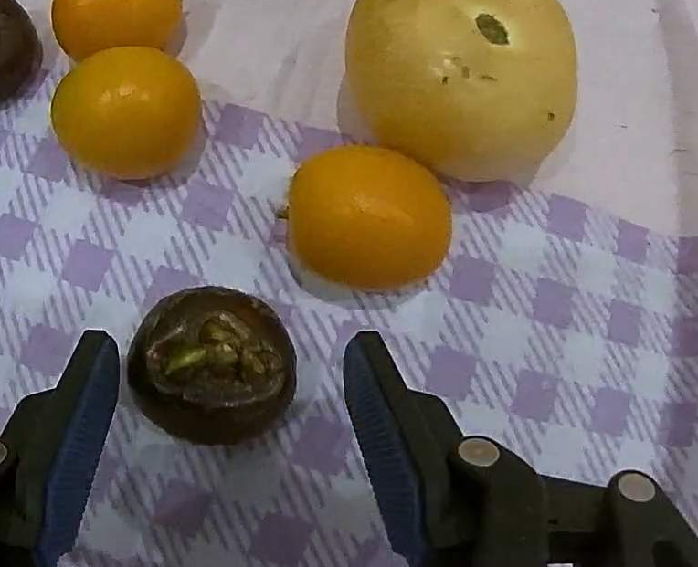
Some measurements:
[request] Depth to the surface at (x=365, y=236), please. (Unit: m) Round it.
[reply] Around 0.13 meters
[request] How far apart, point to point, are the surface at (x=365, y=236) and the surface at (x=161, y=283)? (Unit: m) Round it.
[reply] Around 0.06 meters
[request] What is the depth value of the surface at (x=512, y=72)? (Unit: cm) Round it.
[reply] Around 12 centimeters
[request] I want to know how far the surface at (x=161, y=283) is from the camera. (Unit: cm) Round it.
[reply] Around 14 centimeters
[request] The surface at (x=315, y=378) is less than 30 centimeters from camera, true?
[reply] Yep
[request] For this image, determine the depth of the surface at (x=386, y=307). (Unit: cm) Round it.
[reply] Around 15 centimeters
